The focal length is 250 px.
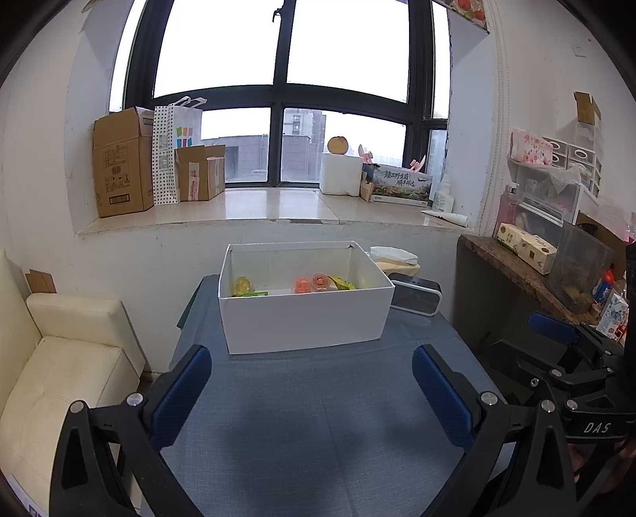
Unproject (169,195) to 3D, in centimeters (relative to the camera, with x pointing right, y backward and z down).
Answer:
(-54.7, -78.1, -30.2)

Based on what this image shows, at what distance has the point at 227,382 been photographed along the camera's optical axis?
13.27 inches

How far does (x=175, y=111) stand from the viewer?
2.083 feet

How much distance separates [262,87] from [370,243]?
2.884 feet

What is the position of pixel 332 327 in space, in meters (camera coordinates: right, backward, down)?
(0.032, -0.402, 0.087)

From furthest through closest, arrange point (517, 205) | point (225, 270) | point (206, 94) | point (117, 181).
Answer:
point (206, 94), point (517, 205), point (117, 181), point (225, 270)

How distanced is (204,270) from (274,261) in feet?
0.905

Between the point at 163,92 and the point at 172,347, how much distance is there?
1198mm

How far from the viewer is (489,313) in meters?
1.027

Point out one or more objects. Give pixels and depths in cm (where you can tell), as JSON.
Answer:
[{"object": "tabletop", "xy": [318, 430], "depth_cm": 28.3}, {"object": "round yellow sweet", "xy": [243, 285], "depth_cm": 53.2}, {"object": "white box", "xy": [302, 318], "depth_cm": 37.8}, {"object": "yellow-green packet", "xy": [343, 283]}]

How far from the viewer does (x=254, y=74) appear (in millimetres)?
835

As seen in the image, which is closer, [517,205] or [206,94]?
[517,205]

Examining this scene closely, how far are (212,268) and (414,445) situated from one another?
65.8 centimetres

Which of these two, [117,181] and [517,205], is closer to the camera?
[117,181]

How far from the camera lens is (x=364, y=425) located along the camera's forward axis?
29.0cm

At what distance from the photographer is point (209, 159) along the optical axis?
2.508 feet

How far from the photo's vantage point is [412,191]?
973 mm

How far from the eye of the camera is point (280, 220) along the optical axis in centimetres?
64.9
